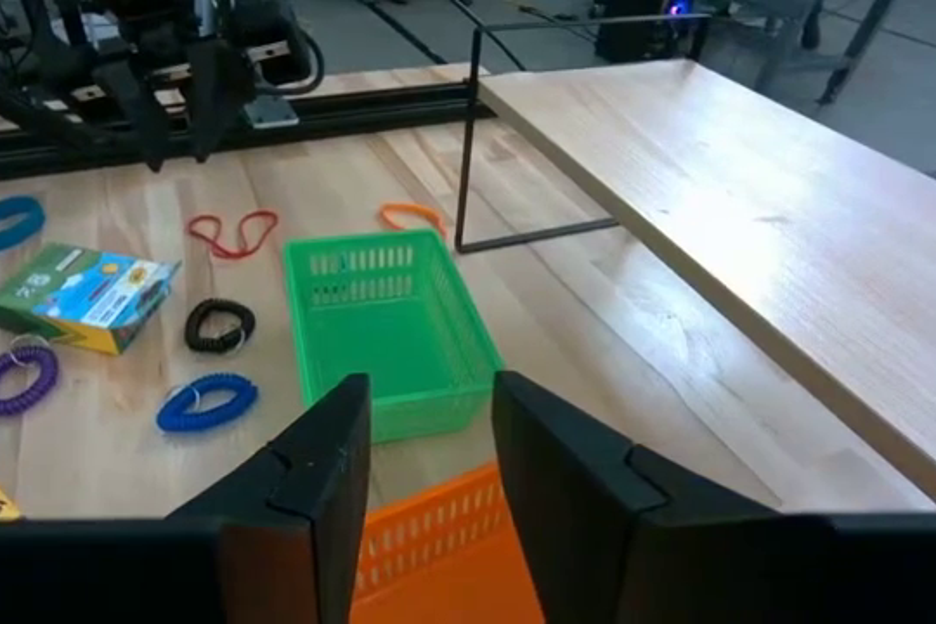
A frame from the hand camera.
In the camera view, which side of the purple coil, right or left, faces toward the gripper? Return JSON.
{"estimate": "right"}
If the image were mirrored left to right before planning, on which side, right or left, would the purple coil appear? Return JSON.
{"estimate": "right"}
